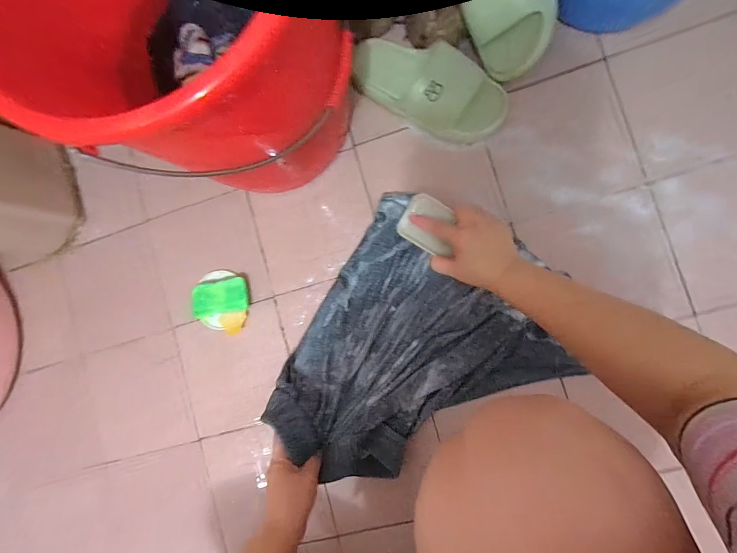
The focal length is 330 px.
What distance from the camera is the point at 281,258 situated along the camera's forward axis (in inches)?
22.70

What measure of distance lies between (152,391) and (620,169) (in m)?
0.84

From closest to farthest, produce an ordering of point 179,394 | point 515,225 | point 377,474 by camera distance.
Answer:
point 377,474
point 515,225
point 179,394

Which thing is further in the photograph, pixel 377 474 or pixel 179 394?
pixel 179 394

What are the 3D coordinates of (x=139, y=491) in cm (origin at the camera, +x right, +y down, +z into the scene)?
(-40.6, 38.2, 59.0)

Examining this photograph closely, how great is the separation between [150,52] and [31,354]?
0.59 metres

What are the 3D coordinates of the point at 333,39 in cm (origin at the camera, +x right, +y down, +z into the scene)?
(-4.0, -27.3, 38.3)

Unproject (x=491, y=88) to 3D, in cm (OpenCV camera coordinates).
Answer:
(18.1, -27.5, 48.8)

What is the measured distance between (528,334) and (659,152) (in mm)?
328

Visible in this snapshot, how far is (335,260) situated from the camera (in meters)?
0.56

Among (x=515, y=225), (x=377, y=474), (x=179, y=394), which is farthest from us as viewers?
(x=179, y=394)

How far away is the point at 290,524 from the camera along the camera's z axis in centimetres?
35.7

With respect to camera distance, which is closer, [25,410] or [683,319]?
[683,319]

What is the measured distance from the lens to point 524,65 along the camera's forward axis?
480 mm

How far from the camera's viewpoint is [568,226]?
0.51 meters

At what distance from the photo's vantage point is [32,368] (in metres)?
0.63

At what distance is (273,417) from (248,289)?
8.55 inches

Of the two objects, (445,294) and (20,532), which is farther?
(20,532)

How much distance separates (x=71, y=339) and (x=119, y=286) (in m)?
0.14

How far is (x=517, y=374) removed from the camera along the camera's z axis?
49.9 cm

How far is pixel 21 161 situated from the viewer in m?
0.58

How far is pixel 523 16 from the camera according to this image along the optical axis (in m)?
0.45

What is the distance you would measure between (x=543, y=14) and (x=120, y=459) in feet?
3.19
